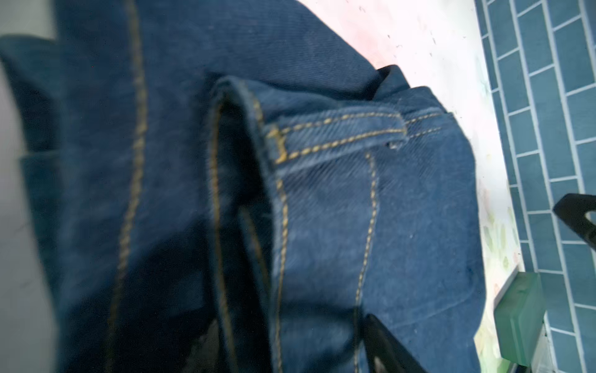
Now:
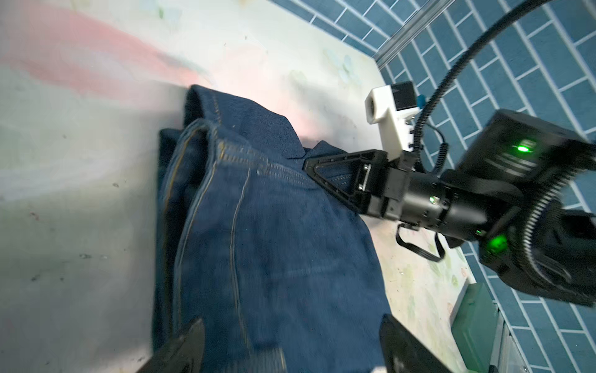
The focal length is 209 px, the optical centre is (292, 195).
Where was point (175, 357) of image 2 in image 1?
on the gripper
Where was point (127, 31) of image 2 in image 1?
out of view
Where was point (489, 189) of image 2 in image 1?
moved
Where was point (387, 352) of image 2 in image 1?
on the gripper
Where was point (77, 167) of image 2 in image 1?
out of view
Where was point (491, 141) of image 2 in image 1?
moved
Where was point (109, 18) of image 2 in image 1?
out of view
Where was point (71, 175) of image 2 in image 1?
out of view
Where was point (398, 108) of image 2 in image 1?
moved
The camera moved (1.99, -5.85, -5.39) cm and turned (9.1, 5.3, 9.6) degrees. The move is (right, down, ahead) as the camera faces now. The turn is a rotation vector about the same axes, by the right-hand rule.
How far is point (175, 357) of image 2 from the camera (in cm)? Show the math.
Same point in image 1: it moves with the camera, so can't triangulate
Estimated depth ≈ 6.8 cm
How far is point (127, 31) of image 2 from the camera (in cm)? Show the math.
Same point in image 1: out of view, so can't triangulate
Estimated depth ≈ 18.1 cm
